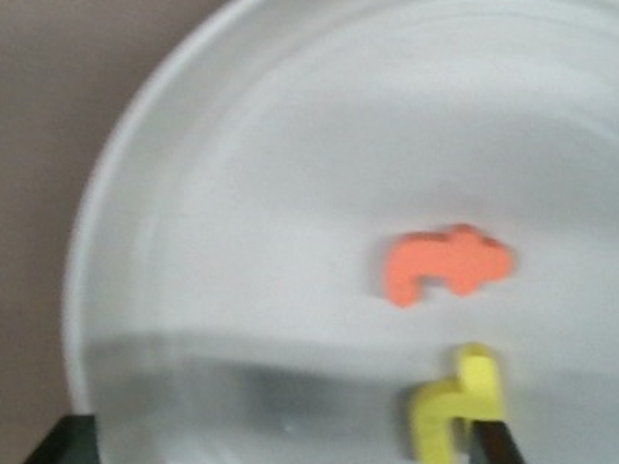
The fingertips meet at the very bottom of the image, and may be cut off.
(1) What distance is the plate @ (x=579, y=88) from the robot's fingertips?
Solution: Approximately 10.7 cm.
